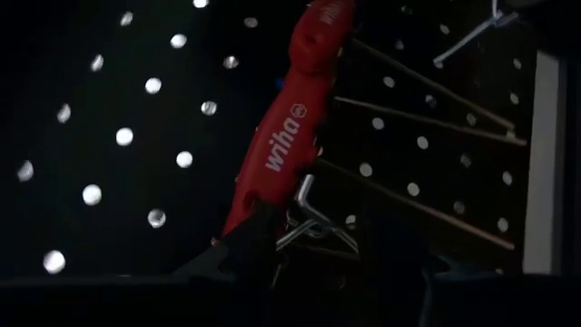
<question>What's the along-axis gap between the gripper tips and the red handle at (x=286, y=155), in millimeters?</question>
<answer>20</answer>
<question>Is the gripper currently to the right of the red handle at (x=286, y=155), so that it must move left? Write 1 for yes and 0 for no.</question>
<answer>1</answer>
